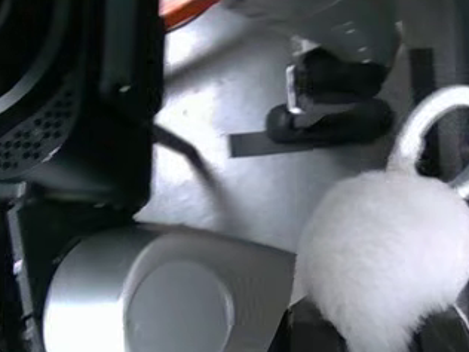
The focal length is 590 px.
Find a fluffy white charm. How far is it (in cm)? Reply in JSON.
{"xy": [389, 263], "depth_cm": 8.1}
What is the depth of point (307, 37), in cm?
50.3
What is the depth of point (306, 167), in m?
0.89
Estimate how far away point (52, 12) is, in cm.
23.9
